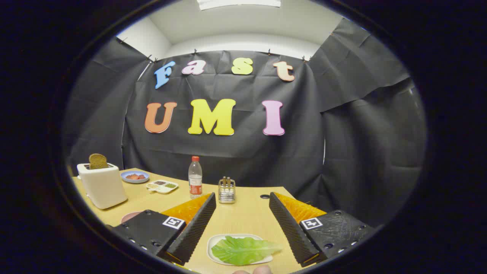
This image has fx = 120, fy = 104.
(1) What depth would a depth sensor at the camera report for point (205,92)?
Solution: 34.6in
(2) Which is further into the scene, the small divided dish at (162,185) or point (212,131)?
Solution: point (212,131)
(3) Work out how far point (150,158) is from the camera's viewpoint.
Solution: 29.9in
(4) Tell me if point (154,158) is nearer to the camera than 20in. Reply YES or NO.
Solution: NO
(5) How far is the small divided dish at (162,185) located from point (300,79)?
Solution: 53.9in
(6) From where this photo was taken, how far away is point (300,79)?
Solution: 35.5in
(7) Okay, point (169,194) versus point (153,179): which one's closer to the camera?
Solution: point (169,194)
